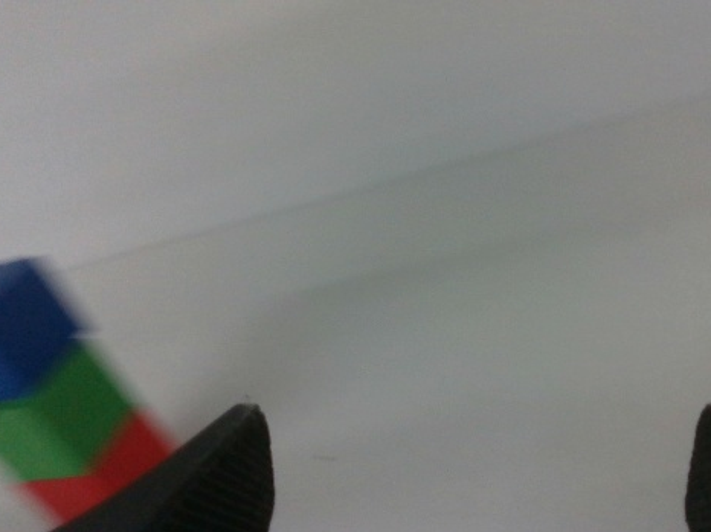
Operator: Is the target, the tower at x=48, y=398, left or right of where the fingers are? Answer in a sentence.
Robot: In the photo, the tower at x=48, y=398 is found to the left of the gripper.
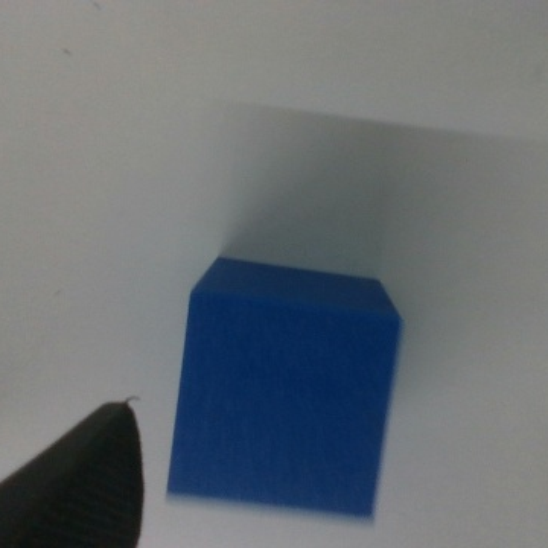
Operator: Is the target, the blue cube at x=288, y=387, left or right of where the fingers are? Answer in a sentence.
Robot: In the photo, the blue cube at x=288, y=387 is found to the left of the gripper.
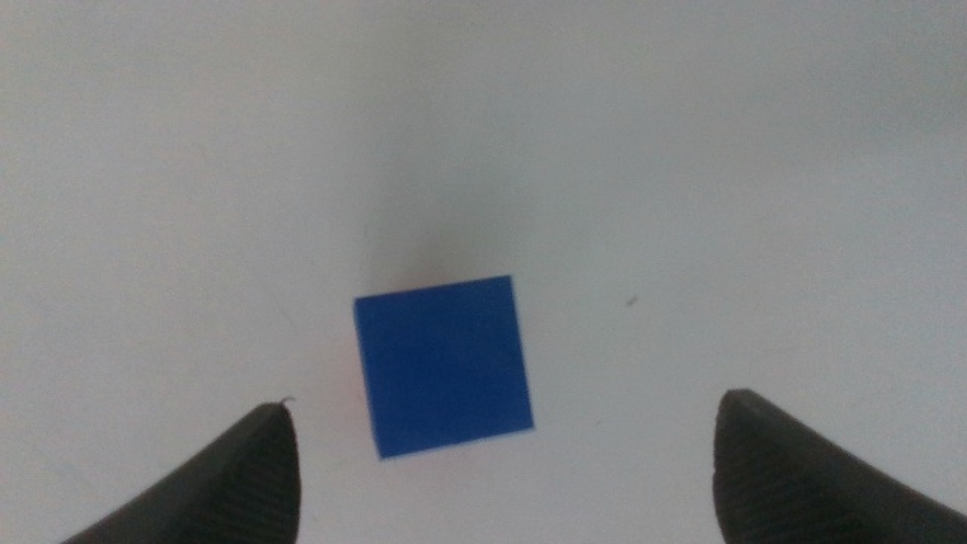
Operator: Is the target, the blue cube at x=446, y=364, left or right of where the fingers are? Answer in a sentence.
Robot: In the photo, the blue cube at x=446, y=364 is found to the left of the gripper.
